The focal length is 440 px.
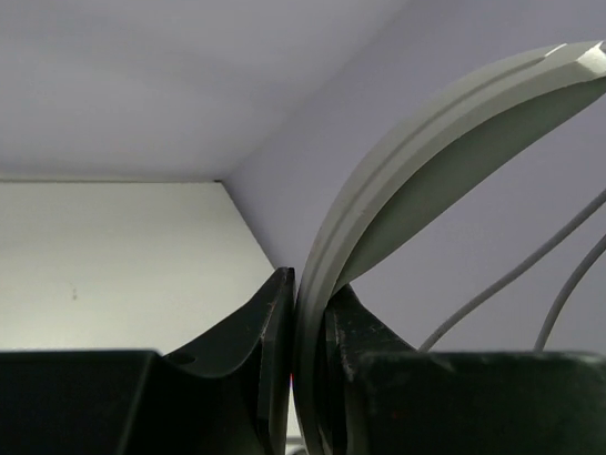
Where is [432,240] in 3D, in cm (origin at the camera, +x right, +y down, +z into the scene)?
(24.6, 2.4, 81.4)

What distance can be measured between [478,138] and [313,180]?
0.828m

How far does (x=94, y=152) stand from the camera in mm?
703

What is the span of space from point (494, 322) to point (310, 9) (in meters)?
0.623

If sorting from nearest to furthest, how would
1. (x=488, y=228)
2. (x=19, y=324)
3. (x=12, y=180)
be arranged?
(x=19, y=324) → (x=12, y=180) → (x=488, y=228)

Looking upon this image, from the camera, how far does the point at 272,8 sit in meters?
0.630

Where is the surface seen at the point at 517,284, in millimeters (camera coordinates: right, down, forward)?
(381, 101, 747)

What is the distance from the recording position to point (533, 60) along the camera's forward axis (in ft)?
0.312

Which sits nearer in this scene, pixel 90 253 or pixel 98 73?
pixel 98 73

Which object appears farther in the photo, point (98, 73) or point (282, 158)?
point (282, 158)

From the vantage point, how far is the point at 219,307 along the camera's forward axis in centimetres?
78.3

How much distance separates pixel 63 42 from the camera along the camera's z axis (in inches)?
19.75

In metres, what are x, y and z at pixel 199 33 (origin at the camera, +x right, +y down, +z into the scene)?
(-0.141, -0.265, 0.600)

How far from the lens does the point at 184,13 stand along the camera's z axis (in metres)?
0.556

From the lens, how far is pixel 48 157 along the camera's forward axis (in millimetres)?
653

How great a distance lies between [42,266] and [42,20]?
0.305 m

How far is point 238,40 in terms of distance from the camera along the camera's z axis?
65.3 cm

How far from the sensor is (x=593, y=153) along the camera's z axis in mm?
668

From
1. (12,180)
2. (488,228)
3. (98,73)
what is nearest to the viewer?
(98,73)

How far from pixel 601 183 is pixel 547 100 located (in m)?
0.701

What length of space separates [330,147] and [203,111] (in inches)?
10.75

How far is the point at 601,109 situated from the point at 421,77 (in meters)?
0.303

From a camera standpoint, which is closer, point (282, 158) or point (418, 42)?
point (418, 42)
